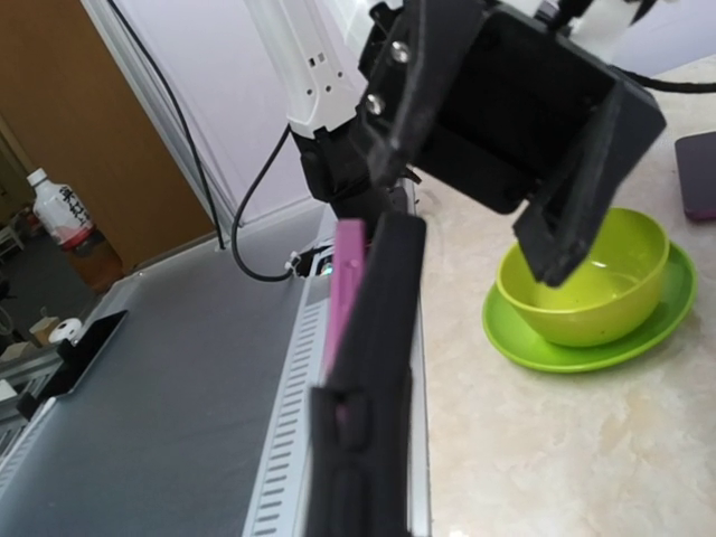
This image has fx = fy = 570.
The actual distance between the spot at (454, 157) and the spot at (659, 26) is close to 0.647 m.
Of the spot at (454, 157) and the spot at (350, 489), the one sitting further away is the spot at (454, 157).
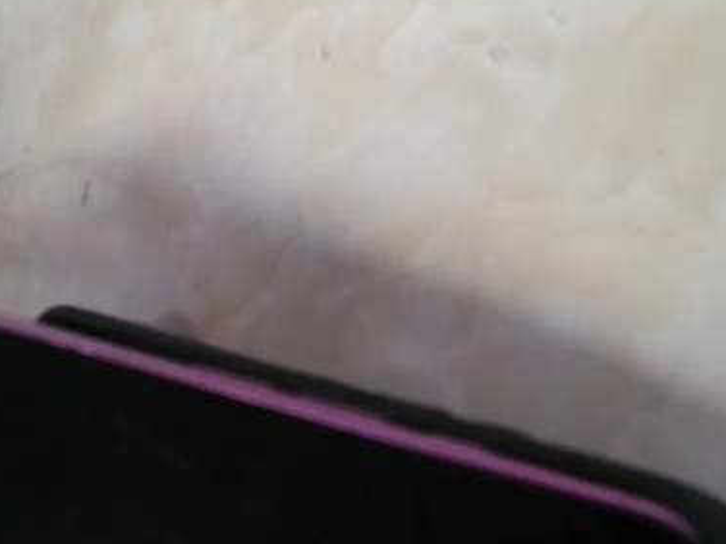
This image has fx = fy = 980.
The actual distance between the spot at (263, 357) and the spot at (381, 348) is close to 0.026 m.
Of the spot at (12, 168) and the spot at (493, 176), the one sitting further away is the spot at (12, 168).
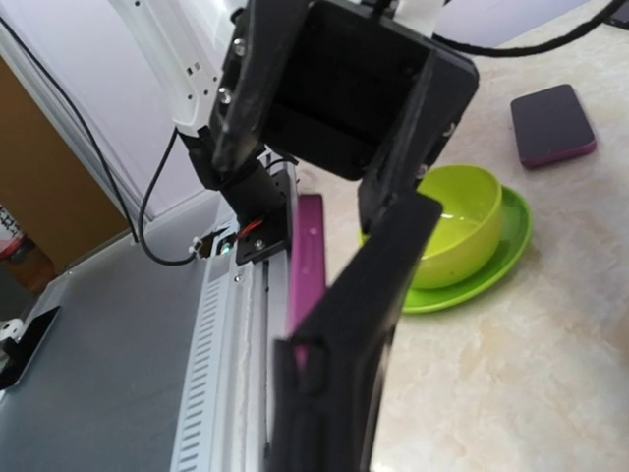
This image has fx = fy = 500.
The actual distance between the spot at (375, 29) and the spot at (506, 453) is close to 0.222 m.
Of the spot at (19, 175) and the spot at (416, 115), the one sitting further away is the spot at (19, 175).
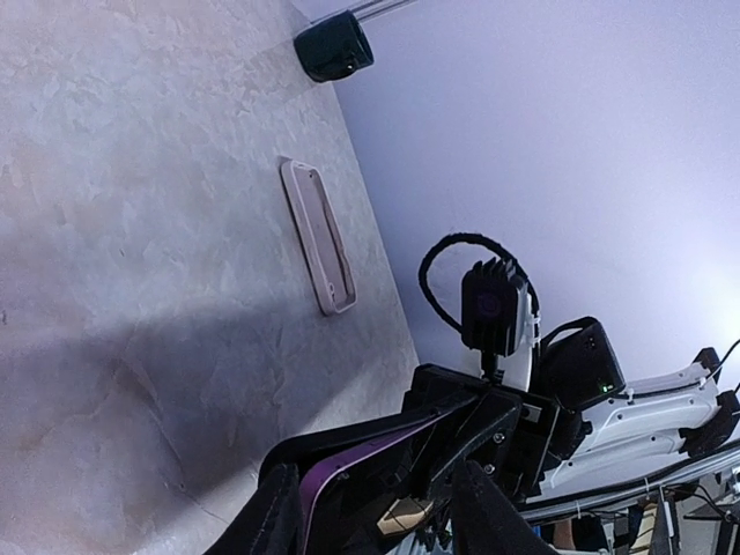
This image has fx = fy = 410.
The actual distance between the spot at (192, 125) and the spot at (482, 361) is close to 0.253 m.
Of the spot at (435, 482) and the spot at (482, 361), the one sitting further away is the spot at (482, 361).
